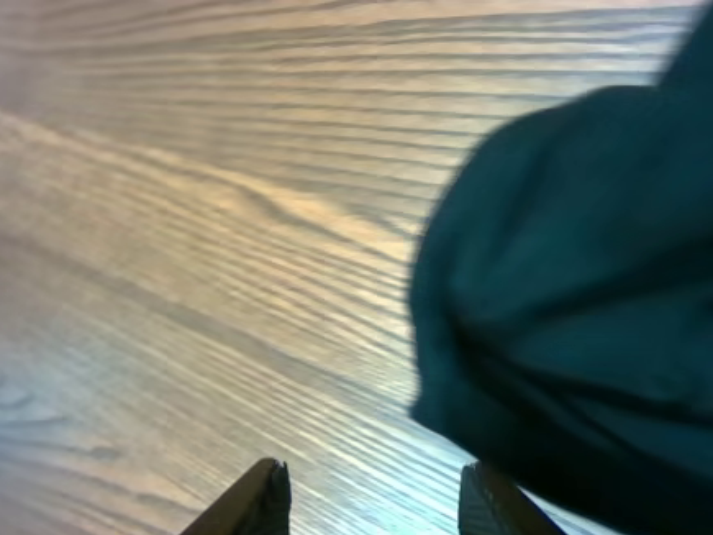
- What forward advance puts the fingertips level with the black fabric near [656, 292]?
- About 8.8 centimetres.
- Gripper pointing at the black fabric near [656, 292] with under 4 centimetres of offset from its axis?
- No.
